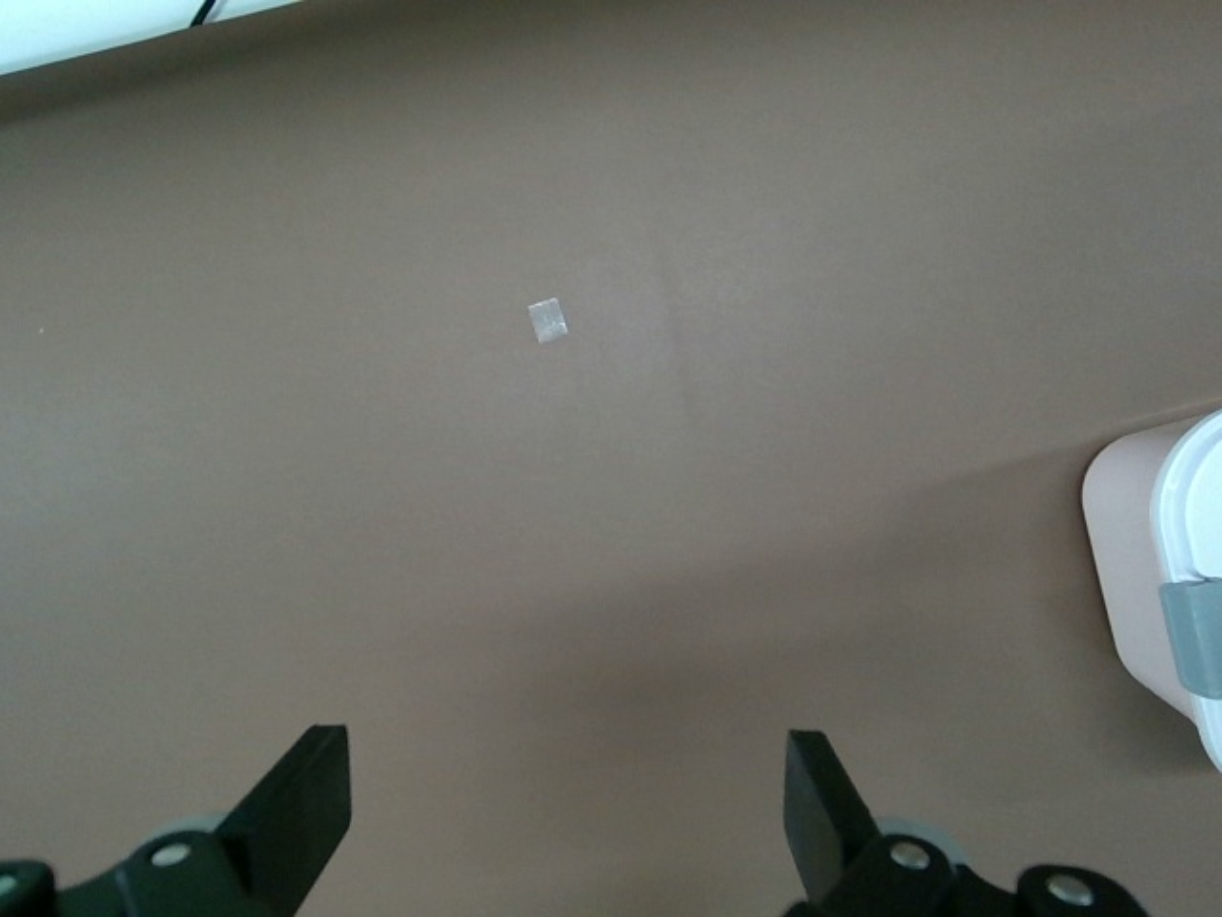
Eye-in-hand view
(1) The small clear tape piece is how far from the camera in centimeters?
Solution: 56.5 cm
